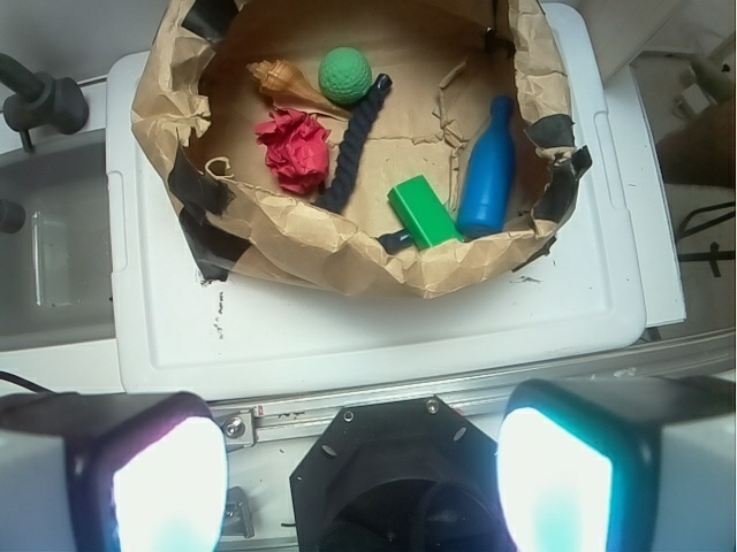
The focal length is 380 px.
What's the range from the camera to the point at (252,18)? 27.5 centimeters
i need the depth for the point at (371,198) 29.6 centimeters
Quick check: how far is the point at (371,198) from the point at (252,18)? 16.2 centimeters
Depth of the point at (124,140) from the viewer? 31.2 centimeters
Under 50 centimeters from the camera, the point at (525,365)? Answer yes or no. Yes
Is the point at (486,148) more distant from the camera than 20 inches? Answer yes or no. No
